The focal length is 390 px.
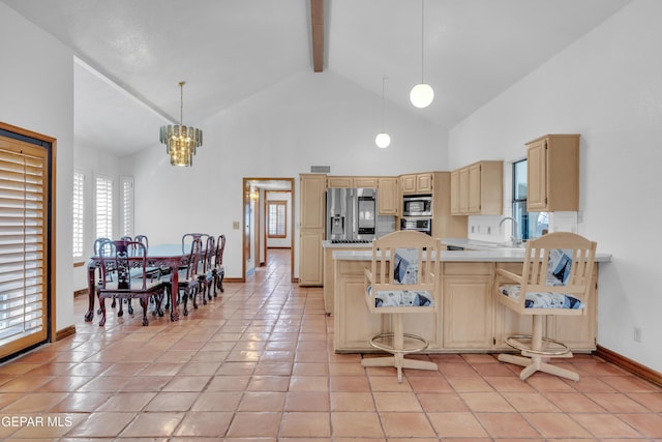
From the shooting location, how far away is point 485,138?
5.53m

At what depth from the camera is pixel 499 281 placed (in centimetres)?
317

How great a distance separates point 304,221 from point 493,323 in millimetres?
4001

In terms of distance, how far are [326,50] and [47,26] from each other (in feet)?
13.1

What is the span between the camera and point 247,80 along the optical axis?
20.9 feet

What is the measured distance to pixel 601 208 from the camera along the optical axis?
322 centimetres

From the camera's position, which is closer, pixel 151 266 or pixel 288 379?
pixel 288 379

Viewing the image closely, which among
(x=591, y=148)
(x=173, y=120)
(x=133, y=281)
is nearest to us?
(x=591, y=148)

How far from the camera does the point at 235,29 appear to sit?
4.62 metres

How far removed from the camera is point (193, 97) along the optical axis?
598 cm

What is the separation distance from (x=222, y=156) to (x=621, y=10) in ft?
19.5

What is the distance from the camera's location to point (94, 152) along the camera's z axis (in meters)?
6.18

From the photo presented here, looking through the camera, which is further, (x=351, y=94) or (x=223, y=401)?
(x=351, y=94)

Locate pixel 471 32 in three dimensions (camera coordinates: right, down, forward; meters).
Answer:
(1.47, -1.97, 4.05)

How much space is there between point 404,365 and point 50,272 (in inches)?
126

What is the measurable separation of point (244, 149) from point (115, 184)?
2344mm

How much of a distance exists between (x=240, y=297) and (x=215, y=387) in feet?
10.3

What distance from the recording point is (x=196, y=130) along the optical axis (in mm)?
4910

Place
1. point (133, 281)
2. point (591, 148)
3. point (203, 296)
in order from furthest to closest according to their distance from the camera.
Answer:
1. point (203, 296)
2. point (133, 281)
3. point (591, 148)

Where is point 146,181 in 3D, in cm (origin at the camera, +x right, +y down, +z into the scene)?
(-342, -73, 715)

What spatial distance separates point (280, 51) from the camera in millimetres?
5840

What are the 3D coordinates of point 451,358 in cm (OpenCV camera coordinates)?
(99, 113, 316)

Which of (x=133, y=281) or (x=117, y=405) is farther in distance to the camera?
(x=133, y=281)
